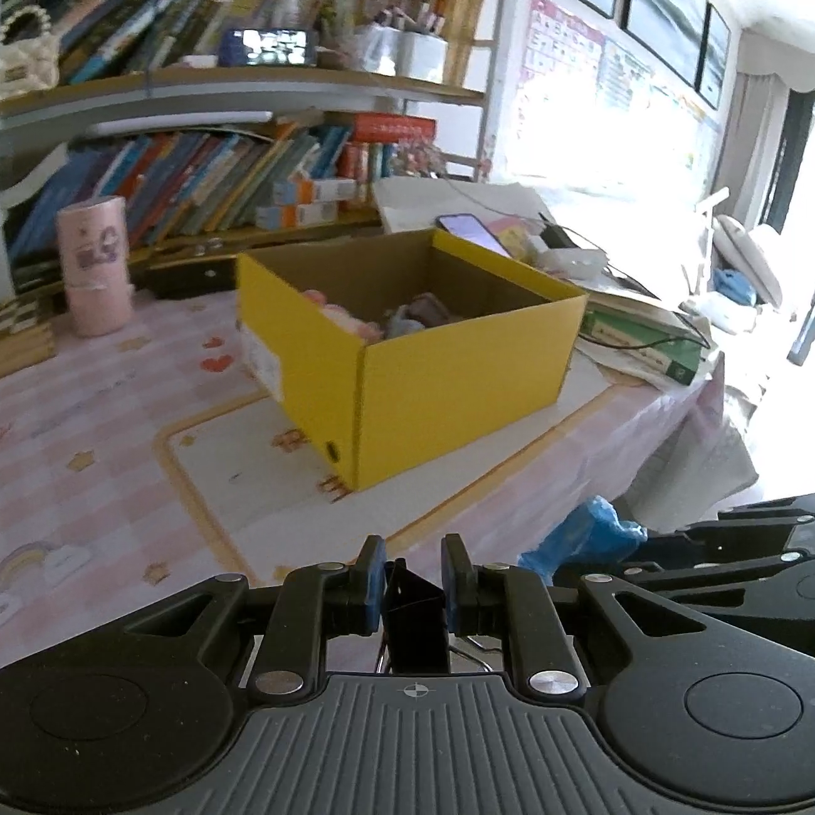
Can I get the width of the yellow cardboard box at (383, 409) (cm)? 29.0
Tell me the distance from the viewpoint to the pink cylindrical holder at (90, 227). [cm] 39.4
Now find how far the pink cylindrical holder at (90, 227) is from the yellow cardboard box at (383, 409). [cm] 42.0
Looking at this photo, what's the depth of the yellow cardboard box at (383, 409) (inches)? 11.6
